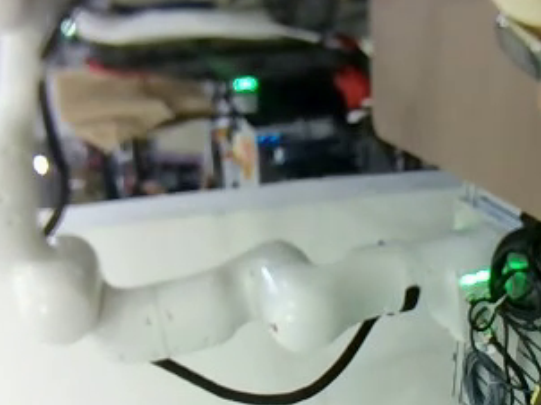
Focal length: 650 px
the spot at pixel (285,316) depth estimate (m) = 0.809
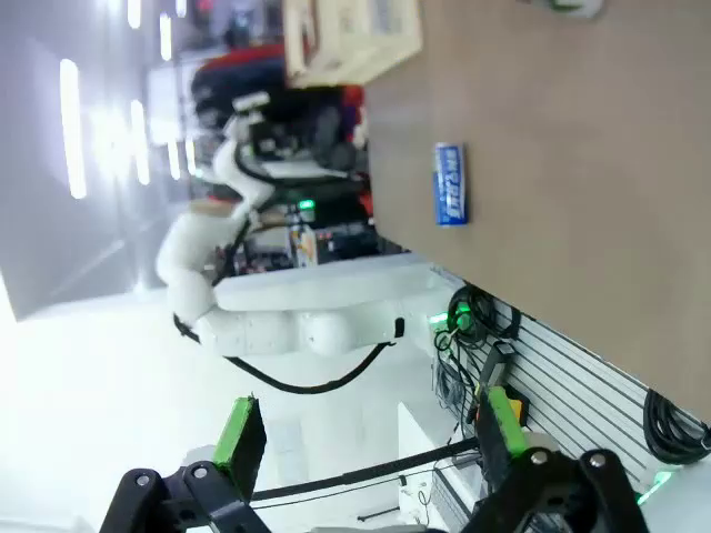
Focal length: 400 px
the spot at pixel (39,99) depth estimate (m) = 1.772
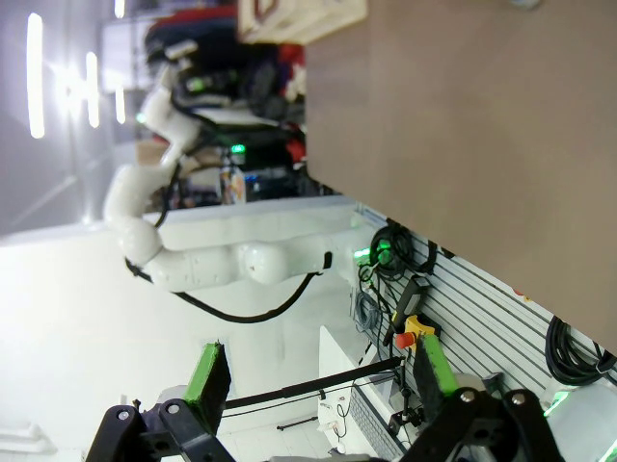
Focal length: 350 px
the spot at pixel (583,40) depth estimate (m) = 0.248
